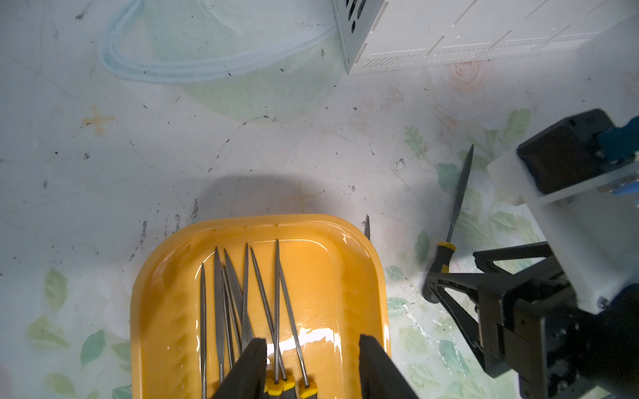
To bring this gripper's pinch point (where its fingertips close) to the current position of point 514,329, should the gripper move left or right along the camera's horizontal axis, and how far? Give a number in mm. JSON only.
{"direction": "right", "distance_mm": 120}

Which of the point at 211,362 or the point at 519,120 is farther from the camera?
the point at 519,120

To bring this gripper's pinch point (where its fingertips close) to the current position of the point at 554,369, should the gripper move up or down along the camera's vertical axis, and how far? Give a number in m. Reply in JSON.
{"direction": "down", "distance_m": 0.026}

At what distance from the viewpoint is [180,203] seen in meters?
0.20

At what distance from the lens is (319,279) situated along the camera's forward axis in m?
0.22

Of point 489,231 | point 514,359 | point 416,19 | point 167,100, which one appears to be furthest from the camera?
point 489,231

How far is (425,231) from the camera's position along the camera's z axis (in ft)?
0.80

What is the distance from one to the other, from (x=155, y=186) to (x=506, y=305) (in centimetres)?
27.6

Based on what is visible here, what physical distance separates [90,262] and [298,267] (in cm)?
17.6

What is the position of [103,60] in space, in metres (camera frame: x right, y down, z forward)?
(-0.184, -0.127, 0.197)

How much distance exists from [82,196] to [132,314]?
0.12 metres

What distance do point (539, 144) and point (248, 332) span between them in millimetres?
237

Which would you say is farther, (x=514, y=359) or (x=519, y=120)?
(x=519, y=120)

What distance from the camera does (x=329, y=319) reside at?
219 mm

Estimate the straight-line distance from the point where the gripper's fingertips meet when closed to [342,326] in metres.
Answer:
0.14

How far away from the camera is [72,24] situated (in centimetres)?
19.5

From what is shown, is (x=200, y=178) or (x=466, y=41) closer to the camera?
(x=200, y=178)

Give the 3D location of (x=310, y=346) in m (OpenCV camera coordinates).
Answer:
(-0.002, 0.119, 0.214)

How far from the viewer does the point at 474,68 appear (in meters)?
0.27

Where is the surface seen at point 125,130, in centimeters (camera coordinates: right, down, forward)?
(-16.4, -7.0, 19.8)

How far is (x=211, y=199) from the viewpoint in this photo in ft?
0.68

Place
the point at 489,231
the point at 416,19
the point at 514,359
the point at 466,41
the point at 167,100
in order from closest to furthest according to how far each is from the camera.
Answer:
the point at 514,359, the point at 416,19, the point at 167,100, the point at 466,41, the point at 489,231

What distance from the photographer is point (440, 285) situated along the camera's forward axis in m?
0.20

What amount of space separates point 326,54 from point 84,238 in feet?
0.90

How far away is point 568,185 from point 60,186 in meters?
0.35

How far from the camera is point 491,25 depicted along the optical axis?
21.2 centimetres

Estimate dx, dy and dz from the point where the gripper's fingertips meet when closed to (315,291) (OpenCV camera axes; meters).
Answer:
(0.003, 0.020, 0.122)
